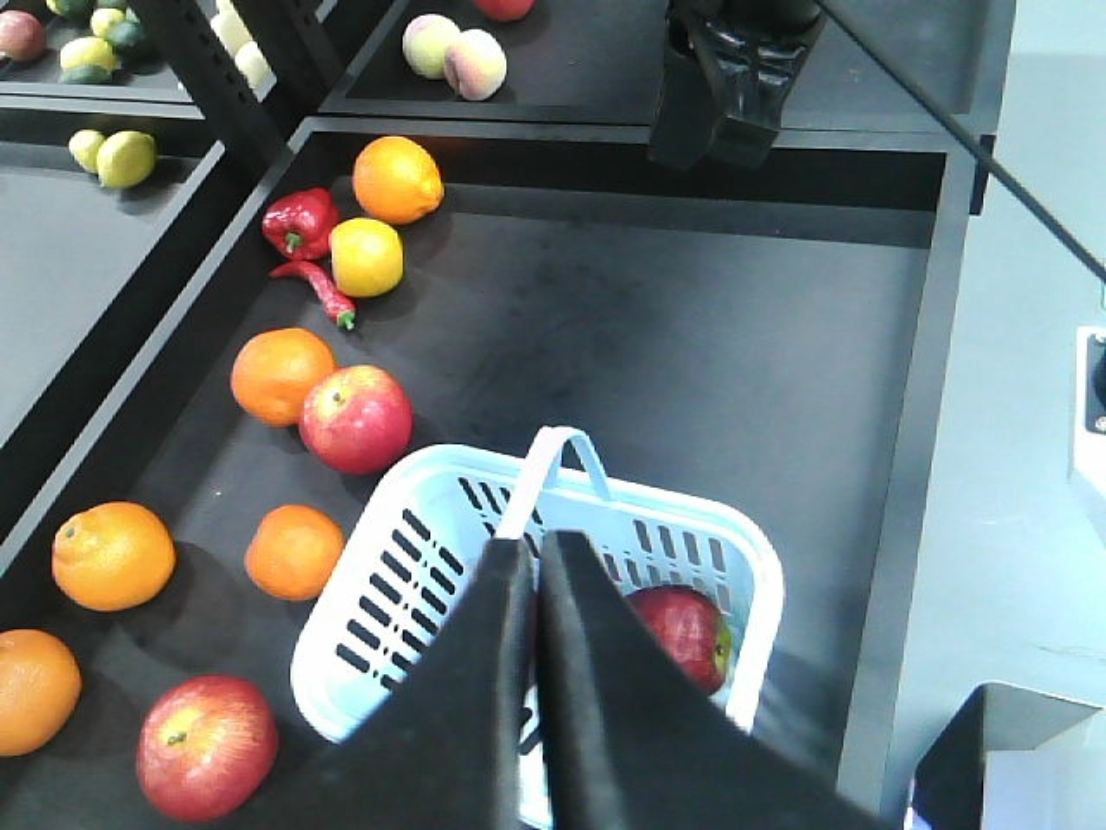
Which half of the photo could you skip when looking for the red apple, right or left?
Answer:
right
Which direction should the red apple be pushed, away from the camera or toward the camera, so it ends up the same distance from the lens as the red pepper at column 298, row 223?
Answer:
away from the camera
